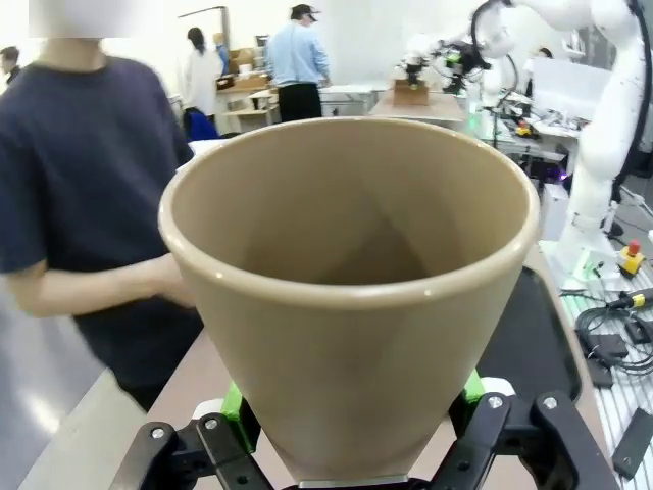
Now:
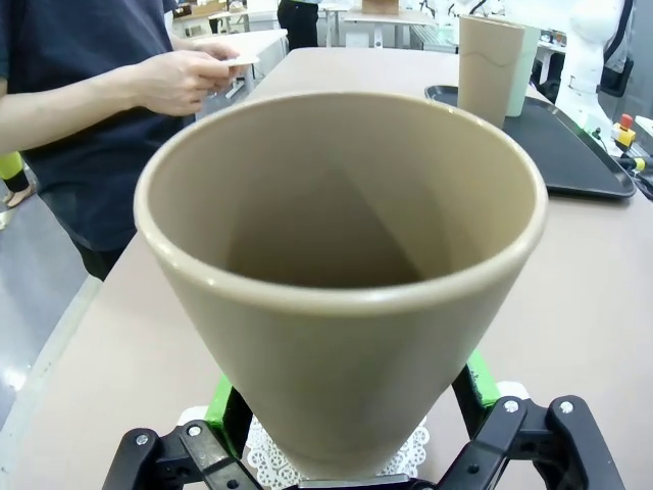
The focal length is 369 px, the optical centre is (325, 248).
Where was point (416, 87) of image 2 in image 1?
hidden
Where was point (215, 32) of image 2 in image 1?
[257, 108]
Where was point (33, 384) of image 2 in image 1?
[60, 442]
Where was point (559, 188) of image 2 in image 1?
hidden
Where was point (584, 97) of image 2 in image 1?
[587, 234]
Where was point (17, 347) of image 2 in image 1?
[48, 406]
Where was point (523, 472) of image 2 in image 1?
out of view
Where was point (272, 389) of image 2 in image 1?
on the gripper
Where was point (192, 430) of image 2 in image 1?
on the gripper
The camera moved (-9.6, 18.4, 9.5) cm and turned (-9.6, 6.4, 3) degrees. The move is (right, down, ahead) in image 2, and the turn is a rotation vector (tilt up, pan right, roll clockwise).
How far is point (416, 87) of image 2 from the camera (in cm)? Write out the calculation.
Match in image 1: hidden, so can't triangulate
Depth by eye ~ 62.0 cm
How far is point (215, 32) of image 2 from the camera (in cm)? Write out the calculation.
Match in image 1: (257, 108)
Lens distortion: too large to triangulate
Depth by eye ~ 349.1 cm
